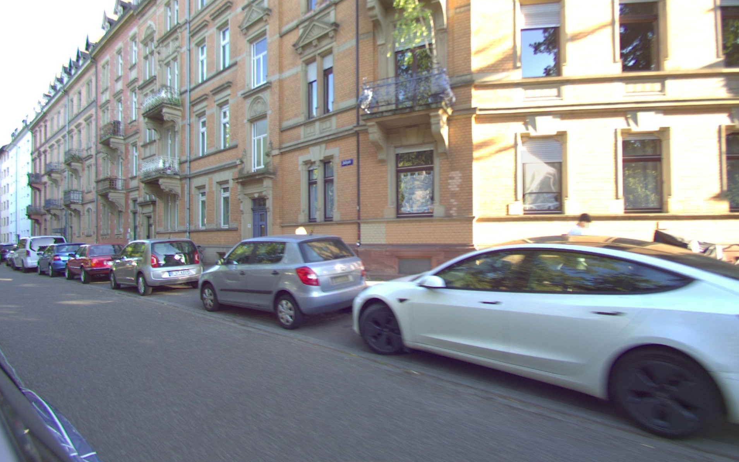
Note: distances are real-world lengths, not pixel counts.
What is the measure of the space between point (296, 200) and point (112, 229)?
21585mm

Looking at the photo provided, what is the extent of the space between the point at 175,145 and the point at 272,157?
9.86m

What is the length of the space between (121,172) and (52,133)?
24.2 m

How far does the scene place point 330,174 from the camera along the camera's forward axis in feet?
44.7

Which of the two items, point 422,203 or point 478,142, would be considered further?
point 422,203

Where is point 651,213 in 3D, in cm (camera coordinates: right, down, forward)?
(728, -44, 1011)

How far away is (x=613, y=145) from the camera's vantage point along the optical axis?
10315mm

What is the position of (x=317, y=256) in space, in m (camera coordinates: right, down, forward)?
(-0.84, 0.40, 6.25)

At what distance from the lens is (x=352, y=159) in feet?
40.9

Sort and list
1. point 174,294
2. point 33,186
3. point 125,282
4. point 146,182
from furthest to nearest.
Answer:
point 33,186, point 146,182, point 125,282, point 174,294

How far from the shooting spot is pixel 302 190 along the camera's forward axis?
14.1 meters

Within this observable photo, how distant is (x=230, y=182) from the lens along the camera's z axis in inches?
684

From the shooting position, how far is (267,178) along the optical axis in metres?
14.9

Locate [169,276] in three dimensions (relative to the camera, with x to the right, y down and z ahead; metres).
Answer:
(-5.31, 1.16, 10.15)

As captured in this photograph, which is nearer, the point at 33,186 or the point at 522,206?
the point at 522,206

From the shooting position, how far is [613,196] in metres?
10.3

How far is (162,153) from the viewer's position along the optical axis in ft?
72.7

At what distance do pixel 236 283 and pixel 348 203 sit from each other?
19.9 feet

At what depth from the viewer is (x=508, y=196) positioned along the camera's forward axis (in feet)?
34.7

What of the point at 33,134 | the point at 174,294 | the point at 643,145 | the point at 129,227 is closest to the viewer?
the point at 174,294

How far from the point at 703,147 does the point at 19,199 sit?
76363mm

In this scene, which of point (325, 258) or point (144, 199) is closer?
point (325, 258)

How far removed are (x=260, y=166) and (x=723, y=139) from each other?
1585 cm
